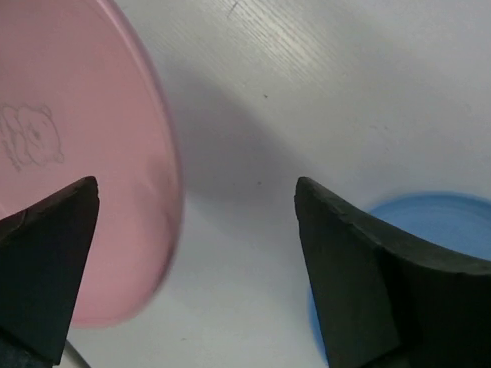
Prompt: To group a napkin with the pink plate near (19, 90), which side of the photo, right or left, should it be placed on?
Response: left

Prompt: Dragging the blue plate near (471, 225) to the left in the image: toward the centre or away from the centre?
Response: toward the centre

